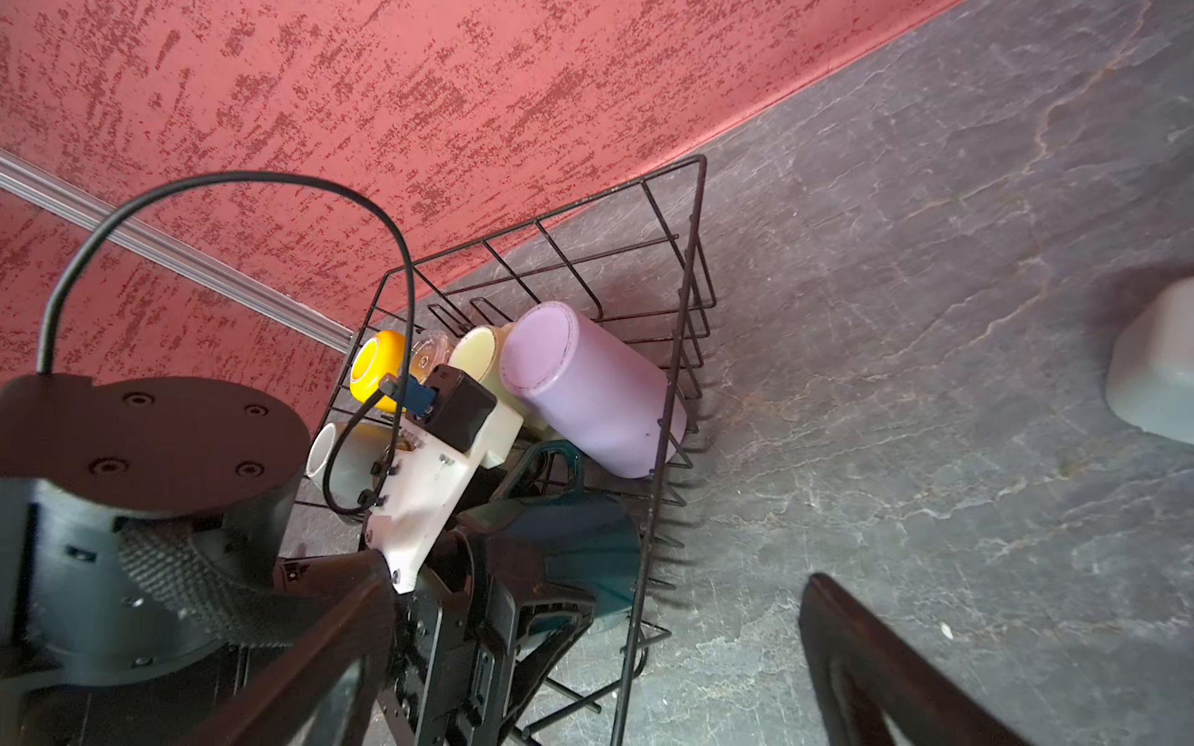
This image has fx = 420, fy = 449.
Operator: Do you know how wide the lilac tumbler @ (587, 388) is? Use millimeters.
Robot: Roughly 67 mm.
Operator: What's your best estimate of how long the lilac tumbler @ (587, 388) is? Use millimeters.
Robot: Roughly 120 mm.
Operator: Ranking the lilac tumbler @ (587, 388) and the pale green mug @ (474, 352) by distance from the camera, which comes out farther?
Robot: The pale green mug.
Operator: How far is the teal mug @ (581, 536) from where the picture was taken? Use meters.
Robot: Roughly 0.232 m.
